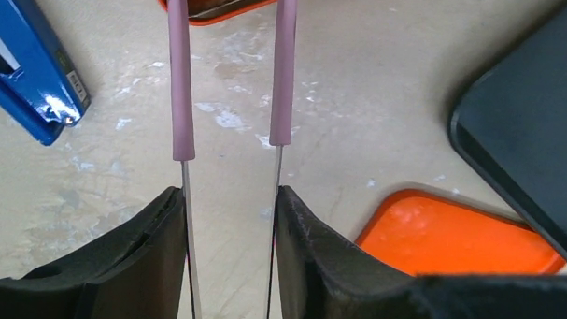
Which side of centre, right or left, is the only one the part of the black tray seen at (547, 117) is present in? Right
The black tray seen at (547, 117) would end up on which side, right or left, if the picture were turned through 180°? Left
